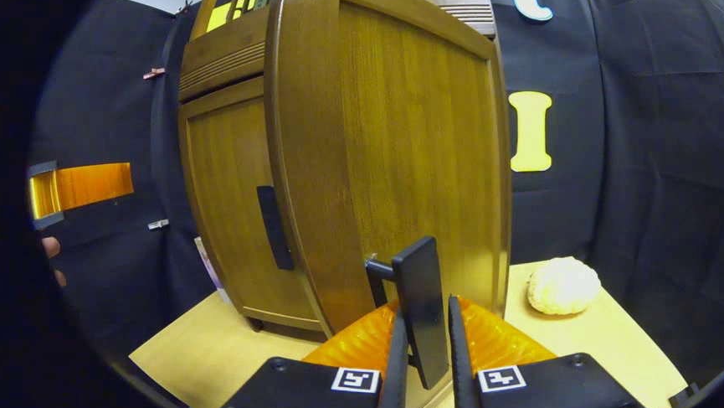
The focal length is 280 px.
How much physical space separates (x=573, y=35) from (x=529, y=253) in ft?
3.040

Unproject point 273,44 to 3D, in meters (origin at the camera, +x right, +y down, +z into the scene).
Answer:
(-0.039, -0.066, 0.083)

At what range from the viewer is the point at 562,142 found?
0.665 metres

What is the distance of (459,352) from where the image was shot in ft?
0.252

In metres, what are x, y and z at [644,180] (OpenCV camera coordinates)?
(0.809, -0.052, 0.454)

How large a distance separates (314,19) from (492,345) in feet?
0.537

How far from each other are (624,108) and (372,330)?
96.1 cm

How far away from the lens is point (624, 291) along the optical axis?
519 mm

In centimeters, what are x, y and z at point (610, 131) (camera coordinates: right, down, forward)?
(79.7, -25.7, 56.3)

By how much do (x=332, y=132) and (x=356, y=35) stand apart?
0.063 m

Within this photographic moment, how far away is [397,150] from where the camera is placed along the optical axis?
14.3 cm

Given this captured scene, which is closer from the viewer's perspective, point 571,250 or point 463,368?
point 463,368

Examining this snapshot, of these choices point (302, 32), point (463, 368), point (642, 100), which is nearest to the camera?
point (463, 368)

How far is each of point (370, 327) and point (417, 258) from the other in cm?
4.2

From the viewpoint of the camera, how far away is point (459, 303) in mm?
121

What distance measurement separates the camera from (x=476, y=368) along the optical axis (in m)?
0.066

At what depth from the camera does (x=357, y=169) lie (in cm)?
12.5

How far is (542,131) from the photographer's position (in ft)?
2.223

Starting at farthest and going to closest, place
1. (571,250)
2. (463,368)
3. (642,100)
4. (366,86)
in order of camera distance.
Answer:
(571,250)
(642,100)
(366,86)
(463,368)

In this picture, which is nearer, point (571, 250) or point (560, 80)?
point (560, 80)

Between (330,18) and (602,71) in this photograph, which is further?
(602,71)

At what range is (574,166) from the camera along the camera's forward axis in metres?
0.675

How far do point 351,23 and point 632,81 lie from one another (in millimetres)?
915
